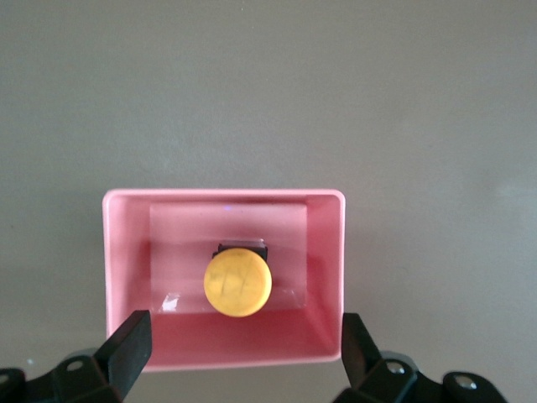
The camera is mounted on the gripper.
If this photo were cropped to just its right half, would most of the pink bin at pixel 163,232 survive the crop?
Answer:
no
Moving the pink bin at pixel 163,232 the least distance sideways to touch a side border, which border, left or right, would it touch?
Answer:
left
